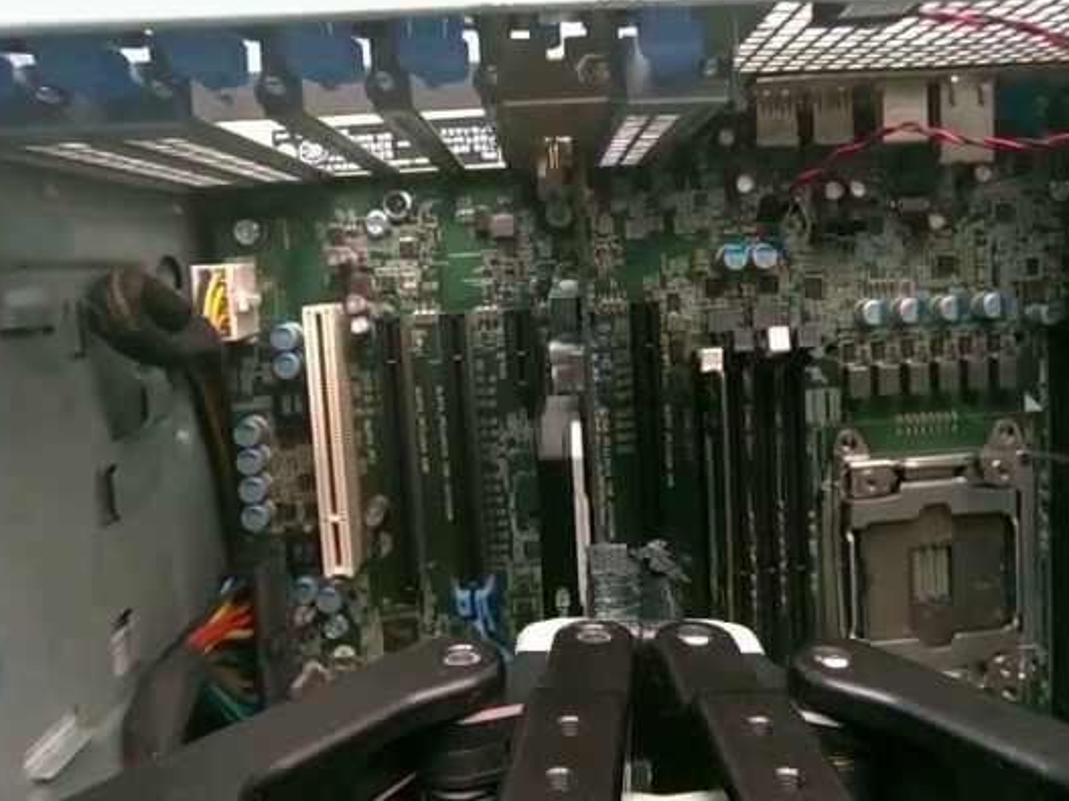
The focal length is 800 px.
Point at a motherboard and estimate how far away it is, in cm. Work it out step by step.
Position in the image: (713, 359)
Edge pixels: (232, 385), (1050, 401)
Apparent span = sqrt((1050 - 232)**2 + (401 - 385)**2) = 818 px
True span ~ 27.5 cm
Depth = focal length * true span / apparent span = 800 * 27.5 / 818 = 26.9 cm
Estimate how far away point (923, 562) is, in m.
0.273
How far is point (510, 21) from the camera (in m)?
0.144
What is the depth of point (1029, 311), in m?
0.270
